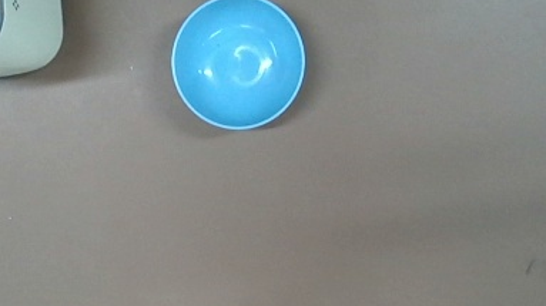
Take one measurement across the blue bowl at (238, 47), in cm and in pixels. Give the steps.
Actual size: about 13.7 cm
Edges: (173, 61), (304, 61)
Apparent size = 304 - 173 = 131 px
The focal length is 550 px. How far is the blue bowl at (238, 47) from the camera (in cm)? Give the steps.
Depth = focal length * actual size / apparent size = 550 * 13.7 / 131 = 57.5 cm
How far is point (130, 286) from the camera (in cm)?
66.0
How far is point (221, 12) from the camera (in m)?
0.57
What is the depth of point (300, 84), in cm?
57.0
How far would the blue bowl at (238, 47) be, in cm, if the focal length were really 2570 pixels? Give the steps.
Depth = focal length * actual size / apparent size = 2570 * 13.7 / 131 = 268.8 cm
